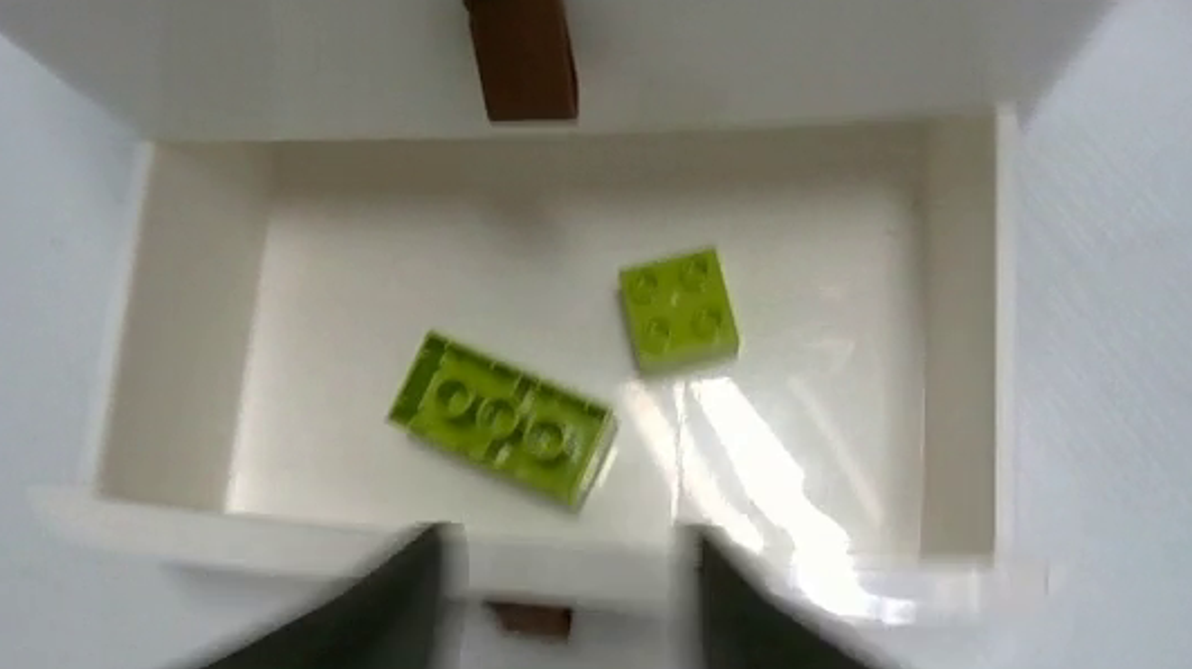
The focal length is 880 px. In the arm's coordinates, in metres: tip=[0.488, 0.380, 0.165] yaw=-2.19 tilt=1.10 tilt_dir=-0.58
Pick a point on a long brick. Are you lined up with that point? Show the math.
Long brick: pixel (503, 416)
Where the gripper would land if lowered vertically: (600, 572)
Error right in the picture ≈ -0.036 m
Error up in the picture ≈ 0.052 m
Picture right, in the arm's axes = (cos(yaw), sin(yaw)) = (cos(-2.19), sin(-2.19)) = (-0.580, -0.814)
Picture up, in the arm's axes = (-sin(yaw), cos(yaw)) = (0.814, -0.580)
Move = error right × picture right + error up × picture up = -0.036 × (-0.580, -0.814) + 0.052 × (0.814, -0.580) = (0.063, -0.001) m
Target = tip + move = (0.488, 0.380) + (0.063, -0.001) = (0.551, 0.379) m
Length of the move = √(0.063² + (-0.001)²) = 0.063 m
Lined up (within 0.02 m)? 0.063 ≥ 0.02, so no
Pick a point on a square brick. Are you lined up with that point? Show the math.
Square brick: pixel (676, 310)
Where the gripper would land if lowered vertically: (600, 572)
Error right in the picture ≈ 0.018 m
Error up in the picture ≈ 0.084 m
Picture right, in the arm's axes = (cos(yaw), sin(yaw)) = (cos(-2.19), sin(-2.19)) = (-0.580, -0.814)
Picture up, in the arm's axes = (-sin(yaw), cos(yaw)) = (0.814, -0.580)
Move = error right × picture right + error up × picture up = 0.018 × (-0.580, -0.814) + 0.084 × (0.814, -0.580) = (0.058, -0.063) m
Target = tip + move = (0.488, 0.380) + (0.058, -0.063) = (0.546, 0.317) m
Length of the move = √(0.058² + (-0.063)²) = 0.086 m
Lined up (within 0.02 m)? 0.086 ≥ 0.02, so no
